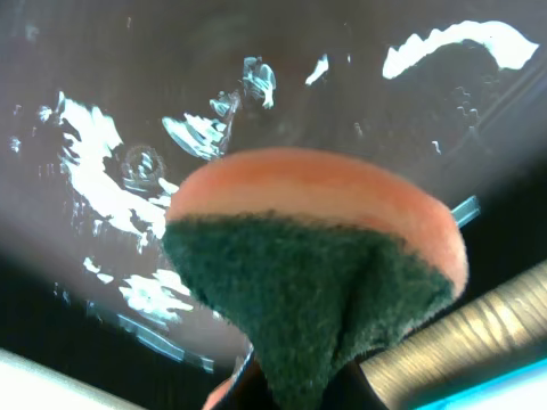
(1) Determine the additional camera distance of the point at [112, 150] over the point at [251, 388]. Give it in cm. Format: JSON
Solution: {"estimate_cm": 8.4}
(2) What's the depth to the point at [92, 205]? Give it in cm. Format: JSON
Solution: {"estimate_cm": 15.9}
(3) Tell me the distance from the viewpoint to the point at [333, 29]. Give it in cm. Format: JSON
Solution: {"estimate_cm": 11.6}
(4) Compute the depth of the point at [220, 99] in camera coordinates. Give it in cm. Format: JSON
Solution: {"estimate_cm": 13.1}
